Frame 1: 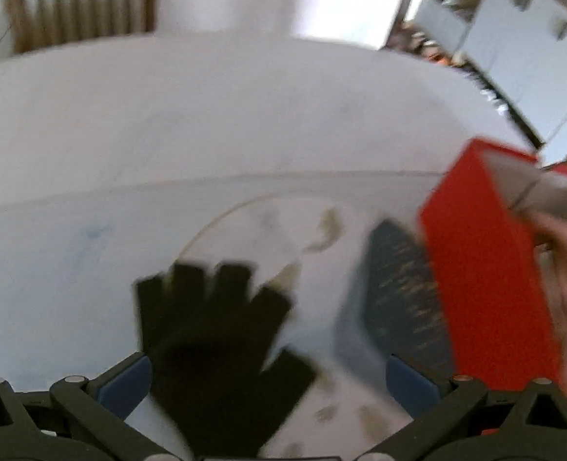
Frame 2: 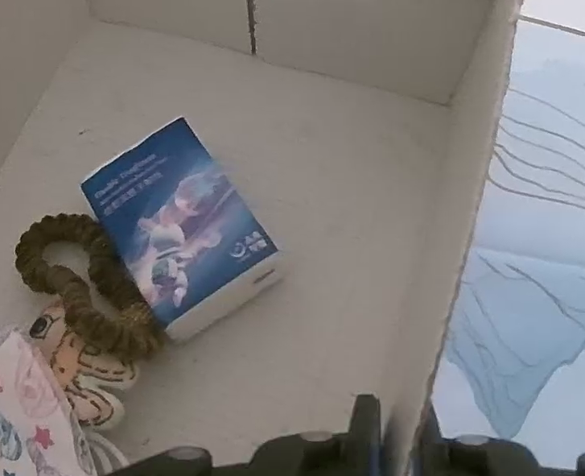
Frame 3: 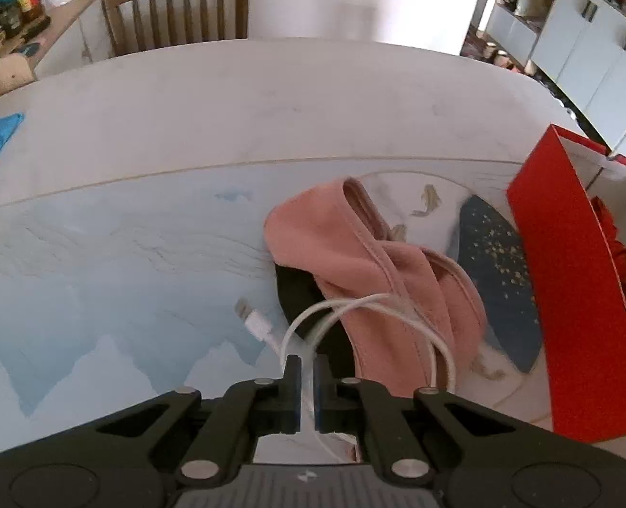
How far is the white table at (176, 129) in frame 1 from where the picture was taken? 33.7 cm
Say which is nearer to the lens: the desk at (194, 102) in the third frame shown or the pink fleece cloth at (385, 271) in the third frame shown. the pink fleece cloth
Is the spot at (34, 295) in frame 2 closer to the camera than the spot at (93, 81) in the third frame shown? yes
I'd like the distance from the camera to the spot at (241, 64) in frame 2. 27.6 cm
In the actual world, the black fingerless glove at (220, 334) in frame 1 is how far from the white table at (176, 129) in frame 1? 20.8 cm
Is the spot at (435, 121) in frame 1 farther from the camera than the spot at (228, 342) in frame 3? yes
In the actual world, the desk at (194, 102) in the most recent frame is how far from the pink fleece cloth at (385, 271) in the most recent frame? 31.8 cm
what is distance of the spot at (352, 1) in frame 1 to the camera 112.0 cm
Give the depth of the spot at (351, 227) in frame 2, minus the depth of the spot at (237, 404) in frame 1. 3.3 cm
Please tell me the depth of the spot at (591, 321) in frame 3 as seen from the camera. 20.7 cm
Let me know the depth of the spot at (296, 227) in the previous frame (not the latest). 24.1 cm
